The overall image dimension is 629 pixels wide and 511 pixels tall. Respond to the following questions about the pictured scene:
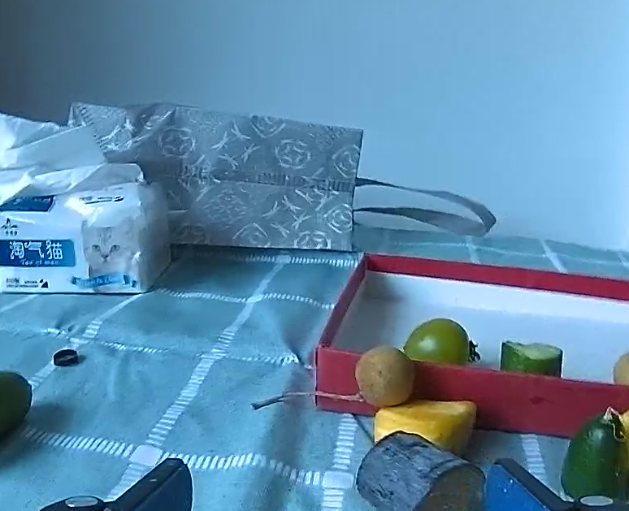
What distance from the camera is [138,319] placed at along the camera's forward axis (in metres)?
0.399

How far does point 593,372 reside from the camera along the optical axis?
34.5 centimetres

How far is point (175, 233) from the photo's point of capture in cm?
55.0

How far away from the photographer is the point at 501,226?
0.840 metres

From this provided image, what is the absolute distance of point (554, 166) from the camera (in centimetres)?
81.3

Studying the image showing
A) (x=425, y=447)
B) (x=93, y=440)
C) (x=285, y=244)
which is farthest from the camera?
(x=285, y=244)

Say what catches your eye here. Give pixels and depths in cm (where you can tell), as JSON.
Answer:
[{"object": "tissue pack", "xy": [77, 244], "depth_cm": 43.6}, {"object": "green fruit", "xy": [595, 465], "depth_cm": 21.7}, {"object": "brown fruit", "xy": [385, 376], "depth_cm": 25.7}, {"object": "grey gift bag", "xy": [257, 197], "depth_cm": 56.2}, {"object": "small black ring", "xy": [66, 358]}]

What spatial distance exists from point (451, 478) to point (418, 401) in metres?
0.070

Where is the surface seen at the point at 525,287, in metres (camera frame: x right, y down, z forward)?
(0.159, 0.022, 0.442)

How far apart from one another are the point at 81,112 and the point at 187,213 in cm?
15.3

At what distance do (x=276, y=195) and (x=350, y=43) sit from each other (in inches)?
14.01

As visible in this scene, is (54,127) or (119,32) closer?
(54,127)

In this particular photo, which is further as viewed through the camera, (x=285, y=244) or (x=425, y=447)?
(x=285, y=244)

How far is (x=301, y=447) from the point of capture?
0.266 m

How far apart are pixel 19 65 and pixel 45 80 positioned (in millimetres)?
58

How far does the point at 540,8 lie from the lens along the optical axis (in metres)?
0.763

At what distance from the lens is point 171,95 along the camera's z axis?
0.857 m

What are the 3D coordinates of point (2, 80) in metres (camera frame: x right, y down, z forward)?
(-0.508, -0.298, 0.877)
